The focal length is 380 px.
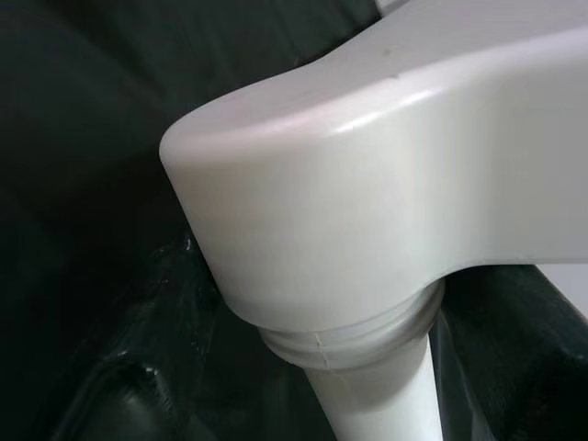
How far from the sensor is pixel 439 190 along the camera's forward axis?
2.25 inches

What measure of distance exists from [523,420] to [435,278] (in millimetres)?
25

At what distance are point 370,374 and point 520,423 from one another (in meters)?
0.028

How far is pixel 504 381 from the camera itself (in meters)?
0.062

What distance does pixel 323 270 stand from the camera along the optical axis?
0.060 metres

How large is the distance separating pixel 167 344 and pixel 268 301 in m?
0.018

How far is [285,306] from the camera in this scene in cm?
6.5

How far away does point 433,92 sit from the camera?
0.052 m

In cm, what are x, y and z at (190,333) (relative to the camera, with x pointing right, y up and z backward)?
(-1.9, -2.1, -6.9)

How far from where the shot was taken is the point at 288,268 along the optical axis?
0.061 meters

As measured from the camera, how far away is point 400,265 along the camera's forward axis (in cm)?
6.1

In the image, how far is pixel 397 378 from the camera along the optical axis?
82 millimetres

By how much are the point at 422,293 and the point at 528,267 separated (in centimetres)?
1.8

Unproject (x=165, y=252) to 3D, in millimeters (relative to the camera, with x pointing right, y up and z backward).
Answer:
(-25, -6, -71)

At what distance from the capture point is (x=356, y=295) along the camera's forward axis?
6.2 cm

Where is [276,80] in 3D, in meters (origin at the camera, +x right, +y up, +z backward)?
(-0.004, 0.029, -0.078)

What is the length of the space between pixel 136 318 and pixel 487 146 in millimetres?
60

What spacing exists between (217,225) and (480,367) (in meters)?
0.052
